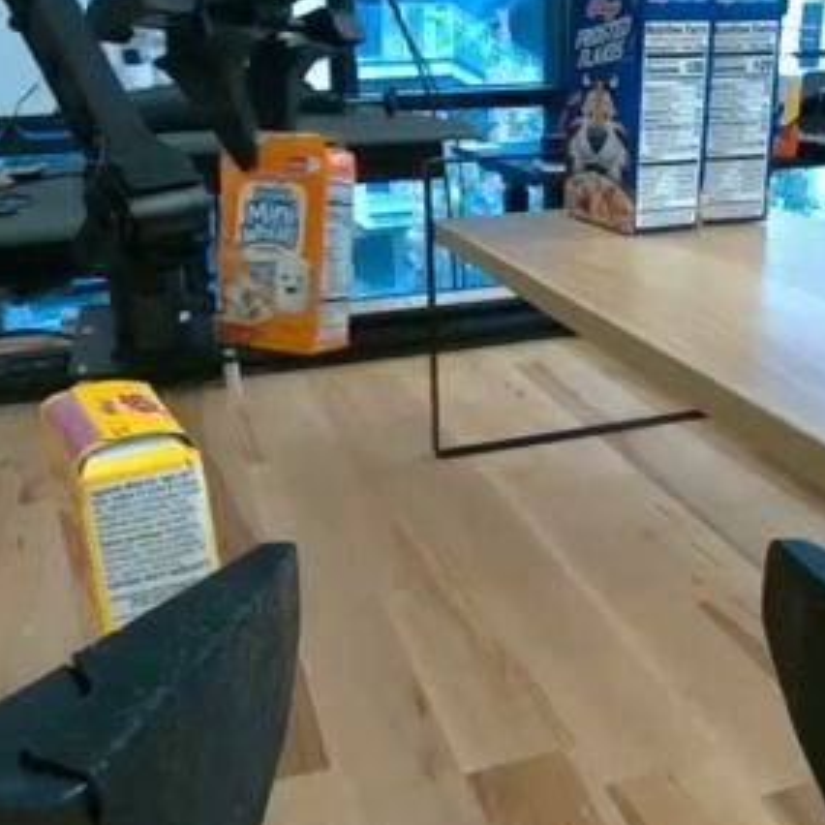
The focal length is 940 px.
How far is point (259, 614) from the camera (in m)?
0.089
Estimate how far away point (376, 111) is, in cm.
131.7
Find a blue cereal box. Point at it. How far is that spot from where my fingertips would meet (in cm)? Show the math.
Where the fingertips would meet: at (545, 576), depth: about 10.9 cm
Blue cereal box: at (640, 10), depth: about 44.2 cm
Forward = object depth - fingertip depth = 44.2 - 10.9 = 33.3 cm
Right of the fingertips: about 7.7 cm
Down from the fingertips: about -21.0 cm
Total distance = sqrt(forward^2 + right^2 + down^2) = sqrt(33.3^2 + 7.7^2 + (-21.0)^2) = 40.1 cm
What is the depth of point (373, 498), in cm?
54.1
